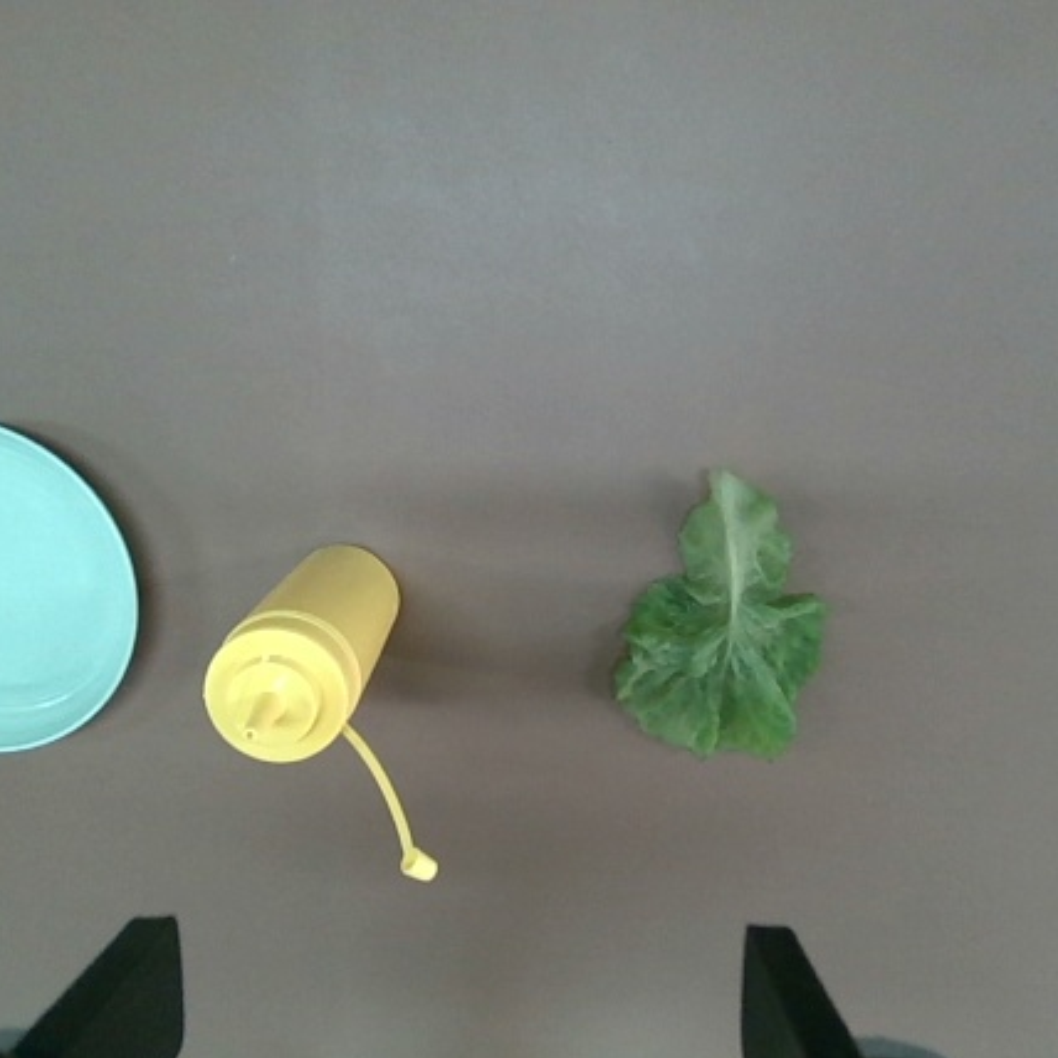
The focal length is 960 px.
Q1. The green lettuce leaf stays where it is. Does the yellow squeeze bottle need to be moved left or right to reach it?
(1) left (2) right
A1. 2

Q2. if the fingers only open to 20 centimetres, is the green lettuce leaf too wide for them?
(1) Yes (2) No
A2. 2

